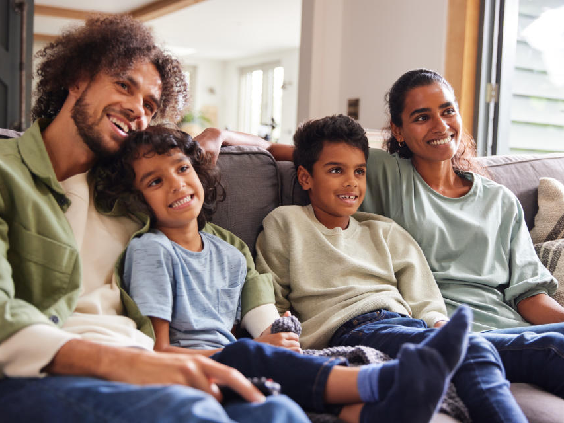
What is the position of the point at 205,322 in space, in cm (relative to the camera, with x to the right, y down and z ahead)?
(-17, 24, 132)

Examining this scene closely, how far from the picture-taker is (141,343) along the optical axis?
1185 millimetres

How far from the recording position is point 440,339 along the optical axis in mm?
924

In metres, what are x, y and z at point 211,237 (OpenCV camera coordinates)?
(-0.18, 0.07, 1.50)

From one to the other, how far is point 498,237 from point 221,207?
0.87 m

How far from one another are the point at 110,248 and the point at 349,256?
2.07 ft

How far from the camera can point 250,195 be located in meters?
1.70

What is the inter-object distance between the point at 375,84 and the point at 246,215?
8.58 ft

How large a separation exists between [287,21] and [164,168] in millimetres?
7506

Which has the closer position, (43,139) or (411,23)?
(43,139)

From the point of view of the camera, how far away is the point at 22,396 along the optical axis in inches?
35.3

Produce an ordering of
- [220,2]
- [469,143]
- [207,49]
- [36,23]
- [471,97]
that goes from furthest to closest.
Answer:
[207,49], [36,23], [220,2], [471,97], [469,143]

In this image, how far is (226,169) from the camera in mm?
1691

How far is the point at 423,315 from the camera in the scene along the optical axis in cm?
154

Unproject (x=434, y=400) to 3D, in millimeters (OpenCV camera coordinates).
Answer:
(230, 286, 896)

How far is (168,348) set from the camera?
125 cm

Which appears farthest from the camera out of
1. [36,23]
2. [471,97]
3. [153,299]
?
[36,23]

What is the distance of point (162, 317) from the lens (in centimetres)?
123

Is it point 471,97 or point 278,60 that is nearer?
point 471,97

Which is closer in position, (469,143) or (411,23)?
(469,143)

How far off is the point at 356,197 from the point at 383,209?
22 cm

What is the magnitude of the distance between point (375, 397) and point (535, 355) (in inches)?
20.5

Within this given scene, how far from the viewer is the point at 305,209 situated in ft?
5.68
